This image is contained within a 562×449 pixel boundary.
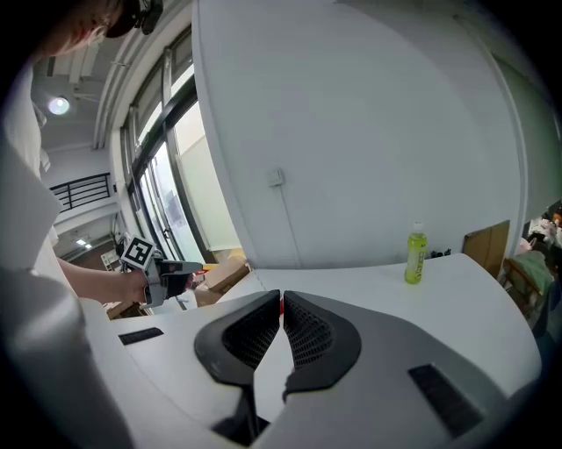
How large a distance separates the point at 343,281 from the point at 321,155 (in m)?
0.56

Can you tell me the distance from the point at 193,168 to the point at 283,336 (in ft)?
5.35

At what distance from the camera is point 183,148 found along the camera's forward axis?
1.21m

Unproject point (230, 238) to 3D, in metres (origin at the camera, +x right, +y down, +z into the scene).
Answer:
(-0.546, 0.125, 1.328)

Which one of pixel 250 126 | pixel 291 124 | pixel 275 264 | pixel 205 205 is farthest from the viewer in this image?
pixel 205 205

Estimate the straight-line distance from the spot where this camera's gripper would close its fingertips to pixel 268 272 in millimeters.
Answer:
680

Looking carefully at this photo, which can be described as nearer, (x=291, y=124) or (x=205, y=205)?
(x=291, y=124)

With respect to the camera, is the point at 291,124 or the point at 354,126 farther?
the point at 291,124

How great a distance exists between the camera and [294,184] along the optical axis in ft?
2.12

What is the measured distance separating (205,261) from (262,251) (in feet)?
3.77

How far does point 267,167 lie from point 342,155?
1.222ft

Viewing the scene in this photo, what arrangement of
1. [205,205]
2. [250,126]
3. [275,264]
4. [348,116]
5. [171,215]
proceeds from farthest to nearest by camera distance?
[171,215] > [205,205] > [275,264] > [250,126] > [348,116]

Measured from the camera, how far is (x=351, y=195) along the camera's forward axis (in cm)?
57.5

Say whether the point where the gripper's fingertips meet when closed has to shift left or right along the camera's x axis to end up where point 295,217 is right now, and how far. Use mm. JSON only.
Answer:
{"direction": "right", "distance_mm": 73}

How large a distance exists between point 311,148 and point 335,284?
61.2 cm

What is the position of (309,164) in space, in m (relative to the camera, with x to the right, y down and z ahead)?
(0.126, -0.294, 0.591)

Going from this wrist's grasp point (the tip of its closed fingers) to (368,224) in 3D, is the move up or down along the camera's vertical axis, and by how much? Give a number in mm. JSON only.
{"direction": "up", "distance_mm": 64}

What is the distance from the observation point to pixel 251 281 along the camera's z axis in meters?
0.70

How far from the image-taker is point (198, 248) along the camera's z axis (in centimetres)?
152.7

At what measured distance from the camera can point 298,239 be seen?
73.7 cm

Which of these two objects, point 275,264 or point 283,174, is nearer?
point 283,174

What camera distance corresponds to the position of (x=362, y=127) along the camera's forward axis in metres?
0.46

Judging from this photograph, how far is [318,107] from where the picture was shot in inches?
19.10

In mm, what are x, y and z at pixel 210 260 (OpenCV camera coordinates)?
(-932, 435, 1557)

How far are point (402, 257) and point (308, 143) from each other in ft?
2.52

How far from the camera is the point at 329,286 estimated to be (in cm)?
49.9

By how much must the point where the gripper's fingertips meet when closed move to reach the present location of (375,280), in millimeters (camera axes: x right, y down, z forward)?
(364, 156, 326)
